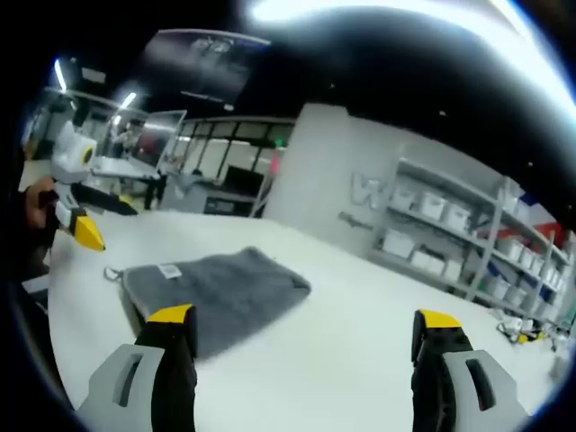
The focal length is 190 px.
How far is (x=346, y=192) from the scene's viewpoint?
9.026ft

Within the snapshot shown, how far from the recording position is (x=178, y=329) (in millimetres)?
67

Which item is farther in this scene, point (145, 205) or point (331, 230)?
point (331, 230)

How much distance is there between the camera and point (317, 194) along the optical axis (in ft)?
9.435

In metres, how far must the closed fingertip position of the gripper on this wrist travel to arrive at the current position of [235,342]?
0.153

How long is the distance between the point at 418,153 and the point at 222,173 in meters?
4.078

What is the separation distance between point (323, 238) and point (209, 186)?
1785 mm

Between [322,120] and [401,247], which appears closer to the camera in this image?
[401,247]

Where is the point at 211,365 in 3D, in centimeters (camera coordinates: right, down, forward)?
(-9.9, 15.7, 15.0)

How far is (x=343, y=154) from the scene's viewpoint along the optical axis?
9.008 ft

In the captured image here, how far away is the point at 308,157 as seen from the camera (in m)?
2.887

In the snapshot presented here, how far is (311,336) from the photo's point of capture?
274 mm

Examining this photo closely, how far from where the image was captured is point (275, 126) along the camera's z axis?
3723 millimetres

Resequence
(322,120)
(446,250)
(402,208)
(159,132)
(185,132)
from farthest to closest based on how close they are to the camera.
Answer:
(185,132)
(322,120)
(446,250)
(402,208)
(159,132)

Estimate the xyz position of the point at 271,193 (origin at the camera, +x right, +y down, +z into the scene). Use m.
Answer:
(-0.477, -0.494, 3.053)

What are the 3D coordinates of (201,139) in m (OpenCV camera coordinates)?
(-2.804, -2.404, 4.453)

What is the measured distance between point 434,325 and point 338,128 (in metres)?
3.145

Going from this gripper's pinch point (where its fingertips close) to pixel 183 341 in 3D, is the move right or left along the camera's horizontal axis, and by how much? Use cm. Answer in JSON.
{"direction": "left", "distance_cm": 6.3}

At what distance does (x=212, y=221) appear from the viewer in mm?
734

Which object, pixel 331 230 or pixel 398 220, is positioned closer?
pixel 398 220

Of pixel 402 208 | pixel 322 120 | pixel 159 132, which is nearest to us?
pixel 159 132

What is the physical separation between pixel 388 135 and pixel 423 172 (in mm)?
969

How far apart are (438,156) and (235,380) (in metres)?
3.214

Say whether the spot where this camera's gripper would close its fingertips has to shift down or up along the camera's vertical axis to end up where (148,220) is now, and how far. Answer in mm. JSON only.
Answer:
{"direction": "up", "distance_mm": 69}

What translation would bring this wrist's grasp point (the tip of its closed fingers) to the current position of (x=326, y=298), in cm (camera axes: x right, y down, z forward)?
(5.0, 12.2, 30.3)

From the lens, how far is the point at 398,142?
8.047 feet

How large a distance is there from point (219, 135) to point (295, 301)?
5.100m
